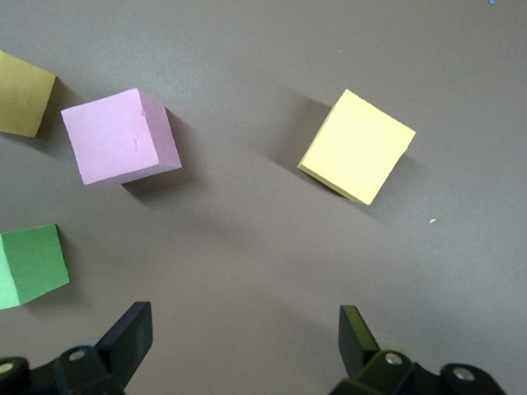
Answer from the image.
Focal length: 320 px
If a robot that mixes up left and right were told to grab the one on the right in this view, which of the yellow block near (359, 143) or the pink block near (119, 133) would it grab?
the pink block

To put the yellow block near (359, 143) at the image centre by turning the camera, should the camera turn right or left?
right

Shifting the pink block near (119, 133) which way, right or left in the camera view, would widen the horizontal gap between it and the green block near (34, 269)?
right

In a NumPy image array indexed as img[row, col] with row 0 at the top, is the row index of the green block near (34, 269) smaller than that of the pink block near (119, 133)?
no

If the items were listed from top to bottom as they appear in the image, would the green block near (34, 269) come after the pink block near (119, 133)?
yes

To centre the green block near (34, 269) in view, should the wrist camera pan left or right?
left

